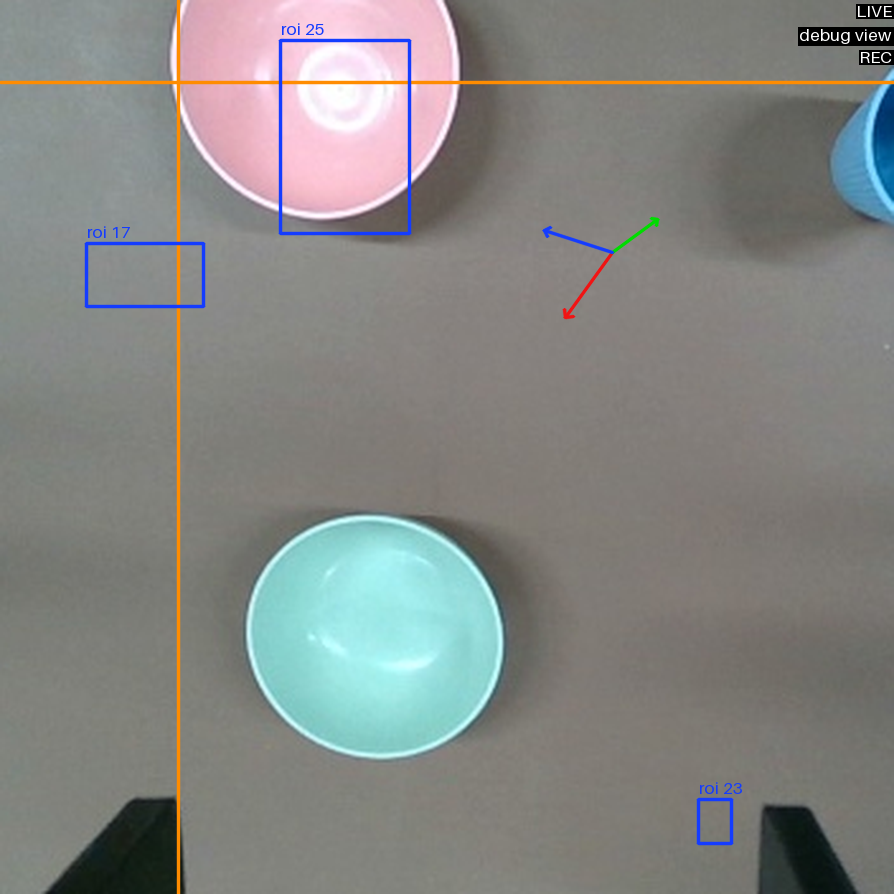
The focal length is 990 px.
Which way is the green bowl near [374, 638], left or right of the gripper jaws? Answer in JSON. {"result": "left"}
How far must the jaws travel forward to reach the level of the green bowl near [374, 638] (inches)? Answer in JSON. {"result_in": 15.4}
